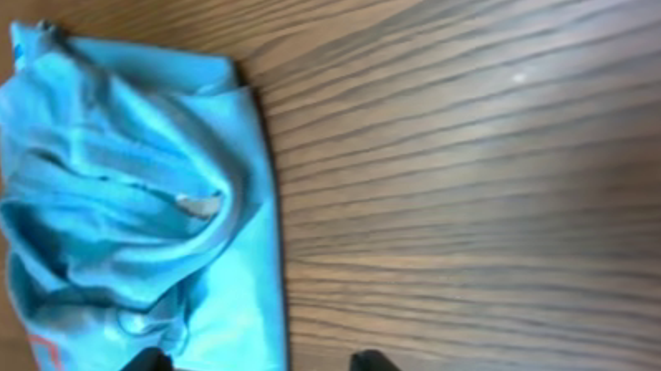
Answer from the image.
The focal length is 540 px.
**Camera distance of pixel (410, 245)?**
Roughly 273 mm.

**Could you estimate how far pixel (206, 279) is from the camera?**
Roughly 308 mm.

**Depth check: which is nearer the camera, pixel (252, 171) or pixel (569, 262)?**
Pixel (569, 262).

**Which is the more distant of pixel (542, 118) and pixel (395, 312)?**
Pixel (395, 312).

